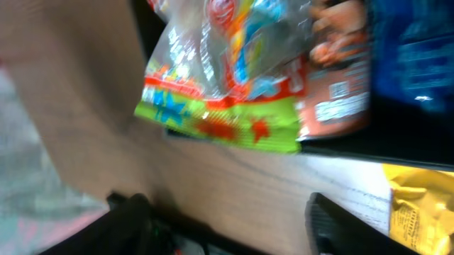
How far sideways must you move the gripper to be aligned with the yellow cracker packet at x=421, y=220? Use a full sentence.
The sideways correction needed to align the end effector with the yellow cracker packet at x=421, y=220 is 0.132m to the right.
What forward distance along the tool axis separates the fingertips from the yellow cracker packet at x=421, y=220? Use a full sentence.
In the pointing direction, the distance still to close between the jaws and the yellow cracker packet at x=421, y=220 is 0.042m.
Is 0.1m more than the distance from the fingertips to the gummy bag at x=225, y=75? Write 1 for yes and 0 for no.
1
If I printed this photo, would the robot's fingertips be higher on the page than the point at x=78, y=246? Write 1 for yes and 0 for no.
1.
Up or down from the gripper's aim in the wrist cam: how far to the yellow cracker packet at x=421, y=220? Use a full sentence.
According to the wrist camera, the yellow cracker packet at x=421, y=220 sits relative to the claw's center line at 0.050m down.
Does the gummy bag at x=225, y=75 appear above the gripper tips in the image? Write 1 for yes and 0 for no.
1.
